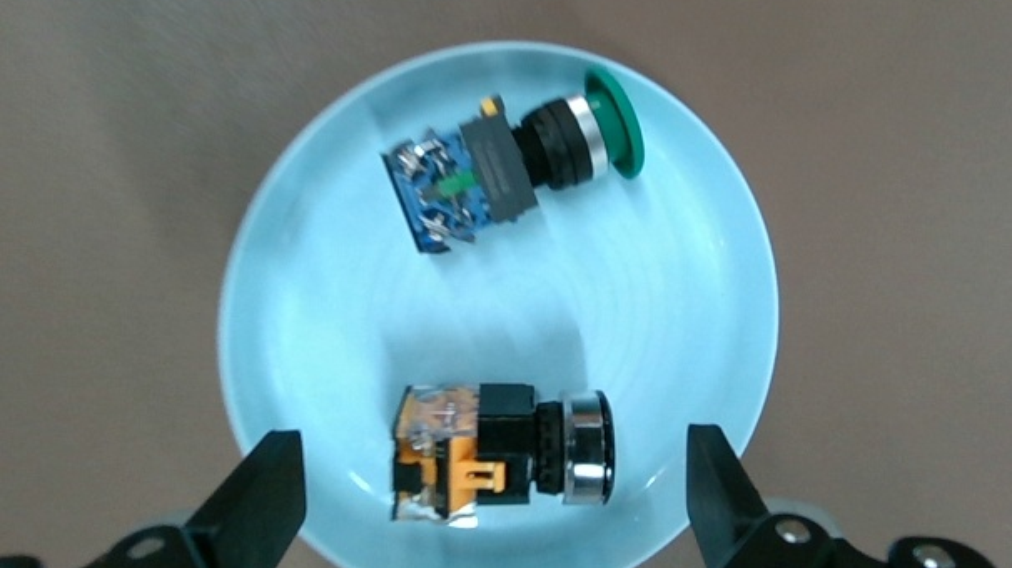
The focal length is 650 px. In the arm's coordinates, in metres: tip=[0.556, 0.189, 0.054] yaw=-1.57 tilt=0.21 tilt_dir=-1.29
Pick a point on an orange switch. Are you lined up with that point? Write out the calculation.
Orange switch: at (498, 451)
Spot straight below the gripper: (478, 381)
Offset right in the image ~ 0.003 m
Offset up in the image ~ -0.014 m
Image right, in the arm's axes = (cos(yaw), sin(yaw)) = (cos(-1.57), sin(-1.57)) = (0.001, -1.000)
Image up, in the arm's axes = (-sin(yaw), cos(yaw)) = (1.000, 0.001)
Move = offset right * image right + offset up * image up = 0.003 * (0.001, -1.000) + (-0.014) * (1.000, 0.001) = (-0.014, -0.003) m
Target = tip + move = (0.556, 0.189) + (-0.014, -0.003) = (0.542, 0.186) m
Length of the move = sqrt((-0.014)**2 + (-0.003)**2) = 0.014 m
Lined up (within 0.02 m)? 0.014 < 0.02, so yes
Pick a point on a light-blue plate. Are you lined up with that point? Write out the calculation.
Light-blue plate: at (702, 288)
Spot straight below the gripper: (478, 381)
Offset right in the image ~ 0.085 m
Offset up in the image ~ 0.024 m
Image right, in the arm's axes = (cos(yaw), sin(yaw)) = (cos(-1.57), sin(-1.57)) = (0.001, -1.000)
Image up, in the arm's axes = (-sin(yaw), cos(yaw)) = (1.000, 0.001)
Move = offset right * image right + offset up * image up = 0.085 * (0.001, -1.000) + 0.024 * (1.000, 0.001) = (0.024, -0.085) m
Target = tip + move = (0.556, 0.189) + (0.024, -0.085) = (0.580, 0.104) m
Length of the move = sqrt(0.024**2 + (-0.085)**2) = 0.088 m
Lined up (within 0.02 m)? 0.088 >= 0.02, so no
